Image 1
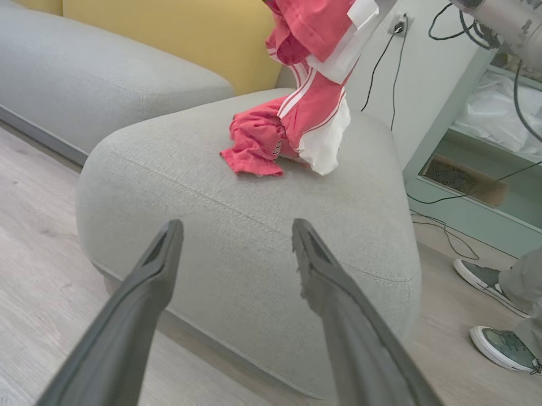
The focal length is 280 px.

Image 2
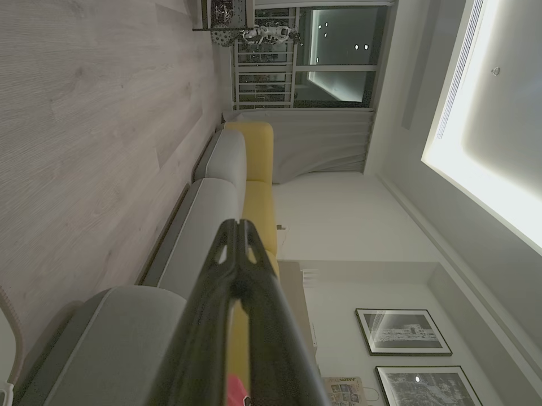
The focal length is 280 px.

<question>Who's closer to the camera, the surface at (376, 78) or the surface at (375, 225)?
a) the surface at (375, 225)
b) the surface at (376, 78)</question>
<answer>a</answer>
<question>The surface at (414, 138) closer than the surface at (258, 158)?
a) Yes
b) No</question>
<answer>b</answer>
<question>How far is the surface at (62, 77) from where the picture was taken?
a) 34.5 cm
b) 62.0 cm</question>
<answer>b</answer>
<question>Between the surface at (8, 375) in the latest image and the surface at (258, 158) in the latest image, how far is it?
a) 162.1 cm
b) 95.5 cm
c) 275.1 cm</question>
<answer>c</answer>
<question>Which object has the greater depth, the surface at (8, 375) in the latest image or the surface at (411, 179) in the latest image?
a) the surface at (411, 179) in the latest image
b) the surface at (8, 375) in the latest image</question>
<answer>a</answer>
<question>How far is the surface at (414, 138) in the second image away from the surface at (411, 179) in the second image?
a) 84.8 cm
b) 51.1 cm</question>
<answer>b</answer>
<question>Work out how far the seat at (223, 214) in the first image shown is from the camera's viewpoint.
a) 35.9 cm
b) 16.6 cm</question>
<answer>a</answer>
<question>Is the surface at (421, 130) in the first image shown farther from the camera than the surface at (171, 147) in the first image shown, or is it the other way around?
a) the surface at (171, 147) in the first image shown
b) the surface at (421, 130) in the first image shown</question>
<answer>b</answer>
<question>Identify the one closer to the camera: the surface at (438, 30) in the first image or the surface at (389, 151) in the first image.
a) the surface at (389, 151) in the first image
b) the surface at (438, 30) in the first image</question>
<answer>a</answer>
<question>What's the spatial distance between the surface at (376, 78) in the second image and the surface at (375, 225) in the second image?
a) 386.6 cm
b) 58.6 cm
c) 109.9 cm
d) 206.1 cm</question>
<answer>d</answer>
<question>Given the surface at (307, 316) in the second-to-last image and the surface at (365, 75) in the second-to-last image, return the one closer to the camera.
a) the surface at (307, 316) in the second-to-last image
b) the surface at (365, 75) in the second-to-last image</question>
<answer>a</answer>
